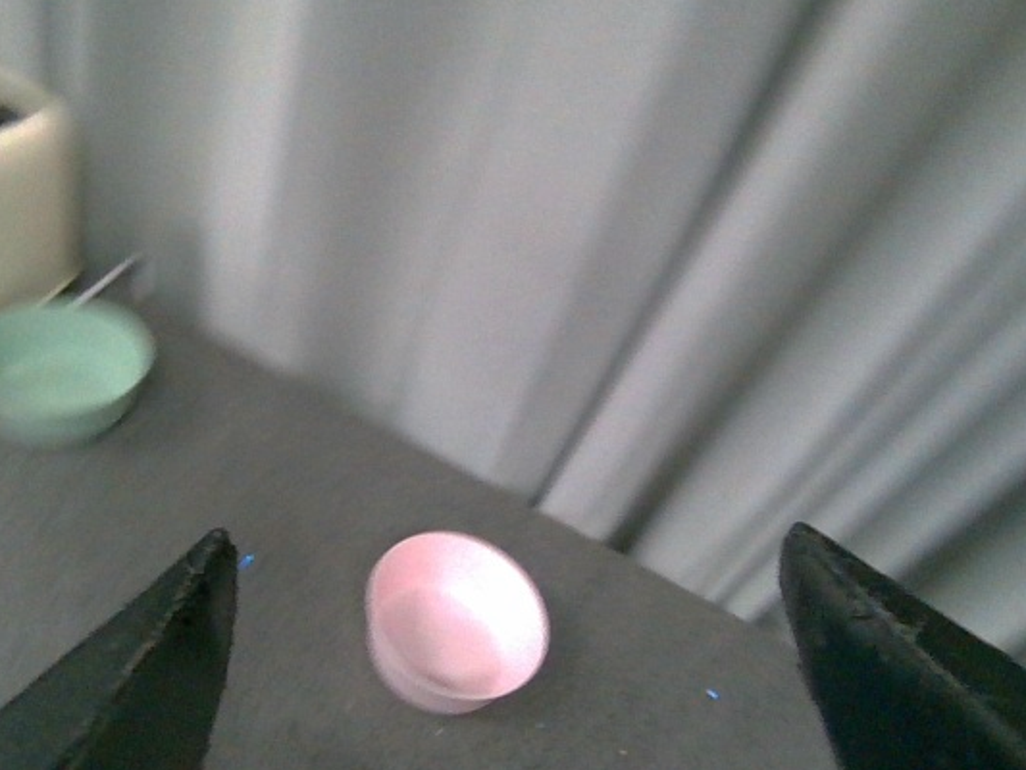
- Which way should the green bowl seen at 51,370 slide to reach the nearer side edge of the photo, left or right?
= left
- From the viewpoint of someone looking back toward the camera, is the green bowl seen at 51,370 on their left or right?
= right
